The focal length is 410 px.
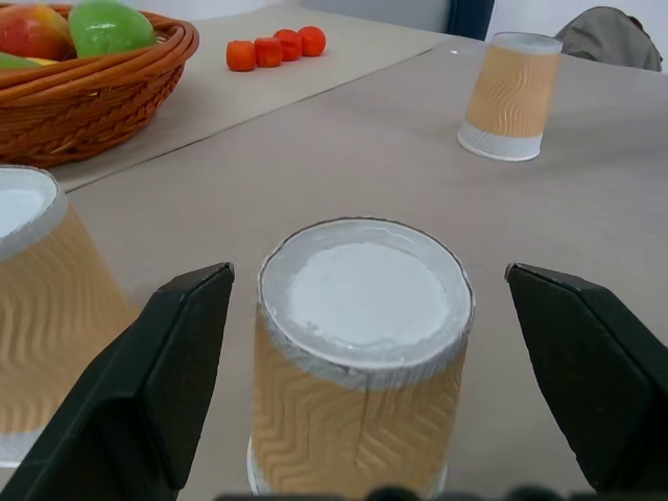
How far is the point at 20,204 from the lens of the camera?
12.9cm

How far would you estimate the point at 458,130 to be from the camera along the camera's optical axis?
385 mm

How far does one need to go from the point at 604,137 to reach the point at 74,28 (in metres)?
0.478

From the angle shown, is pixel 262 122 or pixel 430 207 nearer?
pixel 430 207

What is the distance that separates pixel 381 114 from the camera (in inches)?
16.26

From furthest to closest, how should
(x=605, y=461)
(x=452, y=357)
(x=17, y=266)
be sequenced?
1. (x=17, y=266)
2. (x=452, y=357)
3. (x=605, y=461)

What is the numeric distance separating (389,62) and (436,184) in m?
0.331

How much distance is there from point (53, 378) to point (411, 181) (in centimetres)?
25.0

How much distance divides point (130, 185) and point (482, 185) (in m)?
0.256

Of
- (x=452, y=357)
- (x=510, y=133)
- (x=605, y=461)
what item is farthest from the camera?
(x=510, y=133)

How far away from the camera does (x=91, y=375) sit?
6.1cm

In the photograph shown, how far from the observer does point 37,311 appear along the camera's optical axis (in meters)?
0.121

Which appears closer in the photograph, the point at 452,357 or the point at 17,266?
the point at 452,357

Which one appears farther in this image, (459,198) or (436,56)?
(436,56)

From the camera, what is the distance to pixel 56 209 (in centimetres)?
12.9

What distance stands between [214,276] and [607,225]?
27.8cm

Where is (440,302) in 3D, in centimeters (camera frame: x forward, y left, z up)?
(9.8, -2.6, -1.2)

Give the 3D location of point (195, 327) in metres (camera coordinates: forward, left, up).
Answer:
(0.076, 0.025, -0.014)

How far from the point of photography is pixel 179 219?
0.869 ft

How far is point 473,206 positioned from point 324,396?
231 mm

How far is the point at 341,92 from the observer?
46.1 centimetres

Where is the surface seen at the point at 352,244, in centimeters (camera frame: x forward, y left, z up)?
(11.3, -0.6, 0.2)

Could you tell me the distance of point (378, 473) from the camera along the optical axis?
0.093 m
